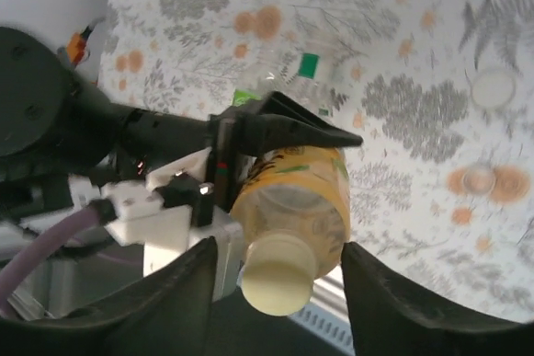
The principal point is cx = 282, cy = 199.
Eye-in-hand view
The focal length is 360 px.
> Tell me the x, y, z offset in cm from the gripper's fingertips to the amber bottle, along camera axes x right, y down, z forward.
0.8, -2.0, 2.2
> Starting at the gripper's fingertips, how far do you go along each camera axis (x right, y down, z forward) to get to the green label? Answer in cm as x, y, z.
2.7, -17.4, 27.7
